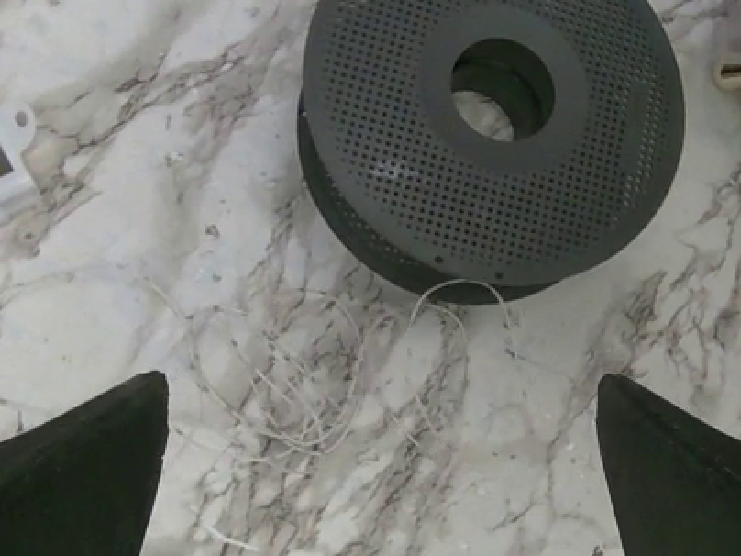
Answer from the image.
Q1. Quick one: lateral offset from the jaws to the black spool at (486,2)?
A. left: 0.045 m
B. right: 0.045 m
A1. B

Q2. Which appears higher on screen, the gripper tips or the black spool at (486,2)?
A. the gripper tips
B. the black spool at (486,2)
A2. B

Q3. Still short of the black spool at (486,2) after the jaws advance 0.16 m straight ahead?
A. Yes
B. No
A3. A

